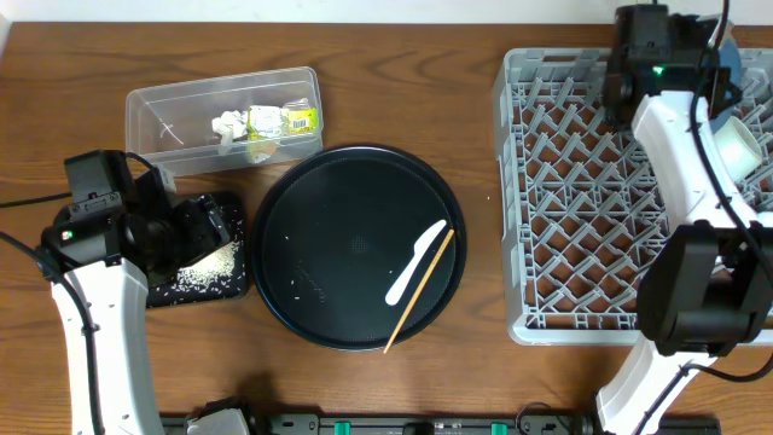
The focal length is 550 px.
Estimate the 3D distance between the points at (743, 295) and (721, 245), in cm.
5.0
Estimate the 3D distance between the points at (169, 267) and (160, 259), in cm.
6.5
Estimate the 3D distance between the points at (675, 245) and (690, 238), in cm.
1.6
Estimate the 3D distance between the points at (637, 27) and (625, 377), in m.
0.407
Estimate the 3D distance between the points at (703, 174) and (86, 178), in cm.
59.0
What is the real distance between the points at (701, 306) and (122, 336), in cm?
49.1
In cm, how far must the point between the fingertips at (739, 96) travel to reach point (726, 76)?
9.7
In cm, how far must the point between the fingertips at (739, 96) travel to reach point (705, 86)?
10.6
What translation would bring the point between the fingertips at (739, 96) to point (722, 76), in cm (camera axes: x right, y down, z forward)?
-7.2, -0.6, -7.9
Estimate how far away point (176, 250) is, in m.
0.627
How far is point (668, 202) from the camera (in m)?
0.543
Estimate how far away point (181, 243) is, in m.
0.634
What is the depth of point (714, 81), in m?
0.677
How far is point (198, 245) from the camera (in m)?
0.654
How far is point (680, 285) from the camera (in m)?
0.478
